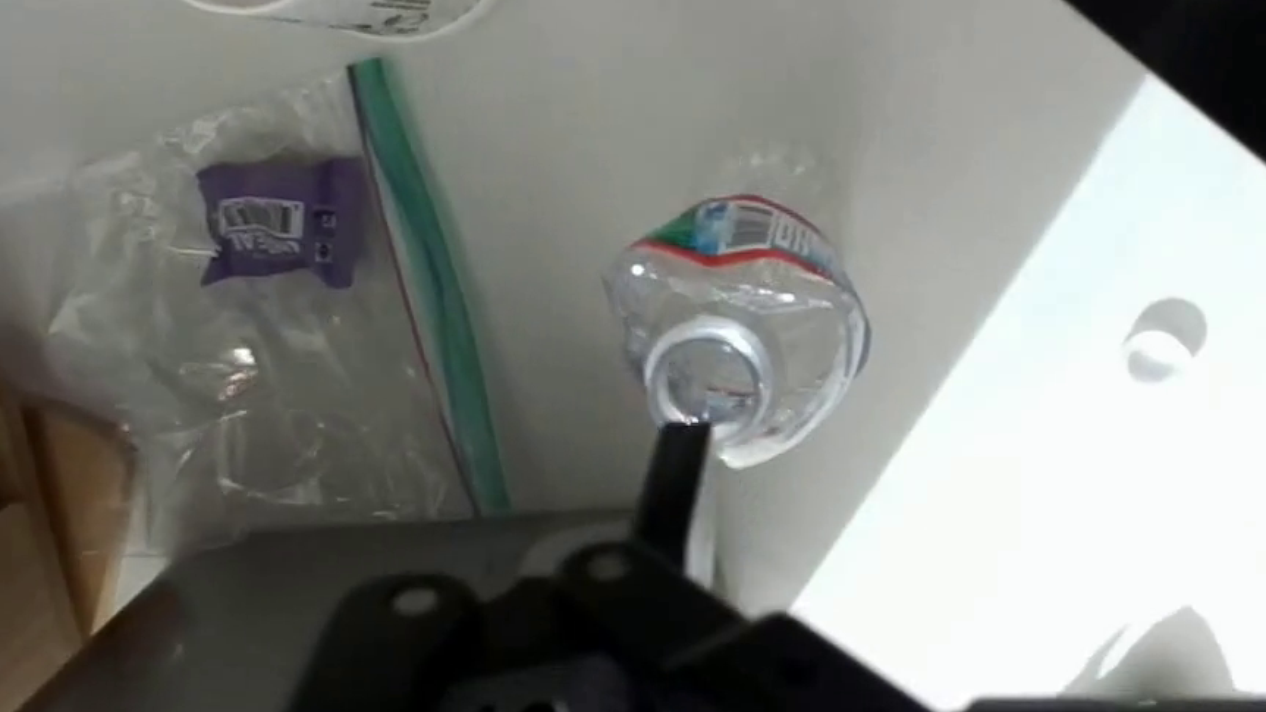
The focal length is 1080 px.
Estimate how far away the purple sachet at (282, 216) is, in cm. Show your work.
Physical size ≈ 4.0 cm
Endpoints: (281, 162), (285, 272)
Apparent size = √((285 − 281)² + (272 − 162)²) = 110 px
Distance from the camera = focal length × physical size / apparent size = 1080 × 4.0 / 110 = 39.3 cm
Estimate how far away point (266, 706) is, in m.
0.314
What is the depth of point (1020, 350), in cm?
43.5
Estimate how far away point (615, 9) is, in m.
0.390
